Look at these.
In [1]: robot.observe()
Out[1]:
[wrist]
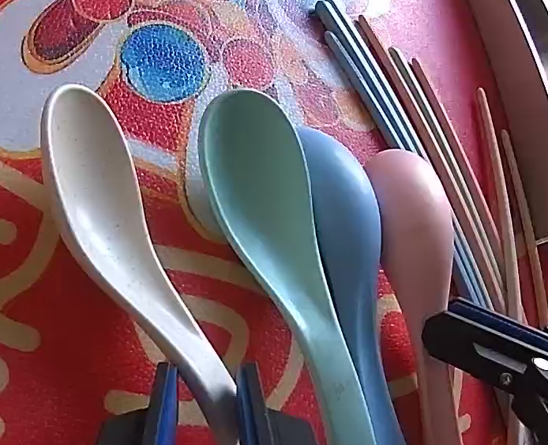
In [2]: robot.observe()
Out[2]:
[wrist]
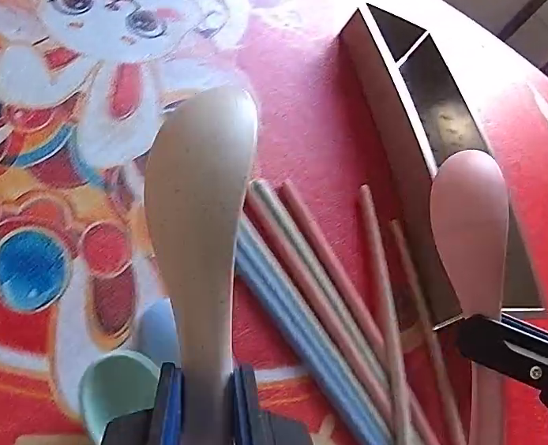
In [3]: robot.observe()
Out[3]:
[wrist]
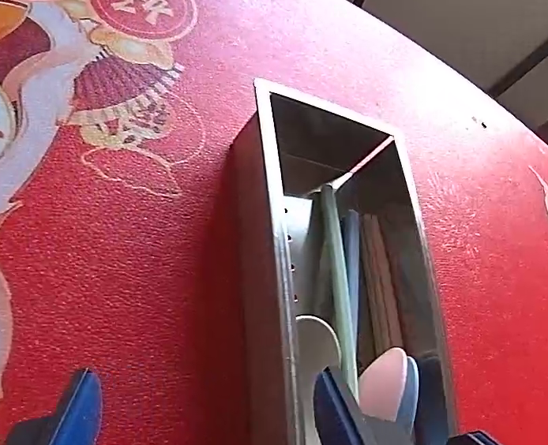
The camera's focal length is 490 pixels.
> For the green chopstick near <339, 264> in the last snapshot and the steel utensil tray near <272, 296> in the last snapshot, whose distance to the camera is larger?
green chopstick
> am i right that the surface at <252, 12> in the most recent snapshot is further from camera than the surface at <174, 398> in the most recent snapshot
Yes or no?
Yes
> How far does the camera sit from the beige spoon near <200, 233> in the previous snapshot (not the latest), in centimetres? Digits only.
12.2
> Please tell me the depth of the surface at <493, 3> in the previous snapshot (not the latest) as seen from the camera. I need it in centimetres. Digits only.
134.1
